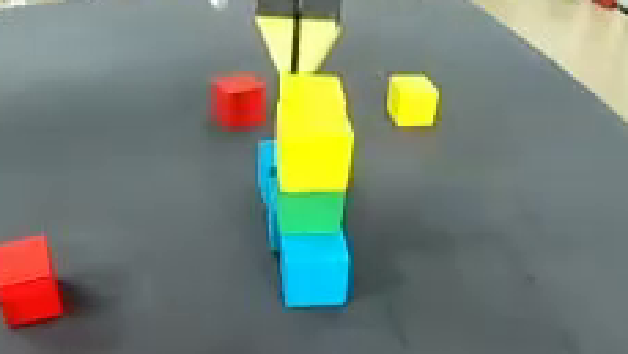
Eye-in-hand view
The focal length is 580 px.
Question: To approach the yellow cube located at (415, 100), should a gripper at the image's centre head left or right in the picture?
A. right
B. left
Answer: A.

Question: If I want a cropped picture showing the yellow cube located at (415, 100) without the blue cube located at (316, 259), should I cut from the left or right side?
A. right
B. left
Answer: B.

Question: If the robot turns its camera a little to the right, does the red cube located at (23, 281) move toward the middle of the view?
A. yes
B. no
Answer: B.

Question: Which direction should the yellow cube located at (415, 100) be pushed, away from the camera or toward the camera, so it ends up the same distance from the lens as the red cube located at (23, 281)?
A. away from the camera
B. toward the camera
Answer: B.

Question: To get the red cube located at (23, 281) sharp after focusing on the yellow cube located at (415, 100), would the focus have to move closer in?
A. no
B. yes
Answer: B.

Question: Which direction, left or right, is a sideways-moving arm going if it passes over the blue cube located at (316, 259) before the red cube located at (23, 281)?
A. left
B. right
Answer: A.

